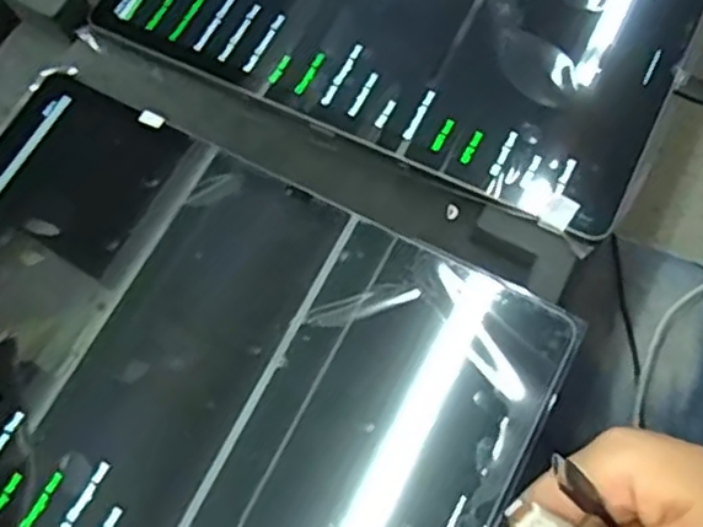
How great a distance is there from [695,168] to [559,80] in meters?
0.91

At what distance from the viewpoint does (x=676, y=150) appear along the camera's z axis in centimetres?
113.6

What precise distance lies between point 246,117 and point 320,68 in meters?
0.04

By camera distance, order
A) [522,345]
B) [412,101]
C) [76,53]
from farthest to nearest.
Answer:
[76,53]
[412,101]
[522,345]

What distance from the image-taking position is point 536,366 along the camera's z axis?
300 mm

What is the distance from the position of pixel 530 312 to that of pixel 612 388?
24.7 cm

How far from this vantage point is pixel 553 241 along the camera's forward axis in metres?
0.32

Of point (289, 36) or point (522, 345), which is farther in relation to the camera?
point (289, 36)

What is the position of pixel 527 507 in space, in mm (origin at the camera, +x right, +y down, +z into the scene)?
(60, 82, 278)

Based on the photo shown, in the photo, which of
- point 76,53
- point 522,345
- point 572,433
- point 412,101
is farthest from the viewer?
point 572,433

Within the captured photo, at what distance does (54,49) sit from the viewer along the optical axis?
1.241 ft

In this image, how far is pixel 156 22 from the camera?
1.213 ft

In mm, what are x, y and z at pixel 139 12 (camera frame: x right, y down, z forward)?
(-97, -116, 373)

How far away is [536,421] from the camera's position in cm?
29.6

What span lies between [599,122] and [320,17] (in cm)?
13.3

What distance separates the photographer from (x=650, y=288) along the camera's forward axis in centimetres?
52.4

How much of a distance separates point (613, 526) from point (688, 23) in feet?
0.68

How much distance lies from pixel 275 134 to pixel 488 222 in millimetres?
103

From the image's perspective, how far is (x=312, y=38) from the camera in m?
0.36

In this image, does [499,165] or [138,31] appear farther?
[138,31]

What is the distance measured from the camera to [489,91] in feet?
1.09

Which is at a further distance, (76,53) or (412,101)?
(76,53)

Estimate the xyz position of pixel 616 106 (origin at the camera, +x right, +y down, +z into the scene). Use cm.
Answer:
(11.0, -6.5, 32.2)
